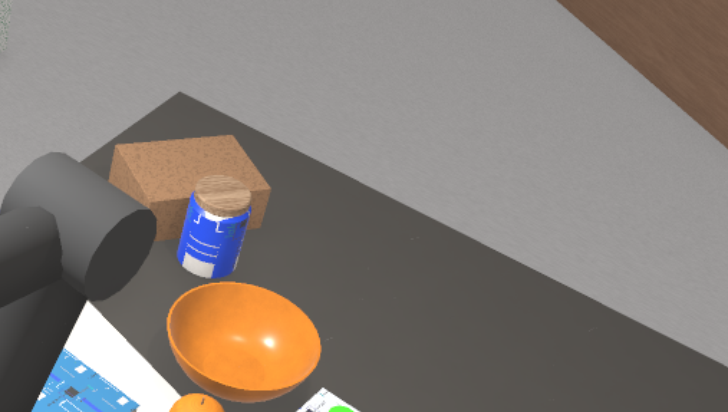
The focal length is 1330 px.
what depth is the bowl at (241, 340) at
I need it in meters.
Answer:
It's 1.61 m away.
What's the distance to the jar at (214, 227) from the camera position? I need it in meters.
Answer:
The depth is 1.64 m.
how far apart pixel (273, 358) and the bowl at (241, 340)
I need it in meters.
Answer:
approx 0.05 m
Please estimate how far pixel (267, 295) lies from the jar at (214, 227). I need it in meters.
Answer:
Around 0.11 m.
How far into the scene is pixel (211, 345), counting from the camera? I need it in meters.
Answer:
Pixel (211, 345) sits about 1.59 m away.
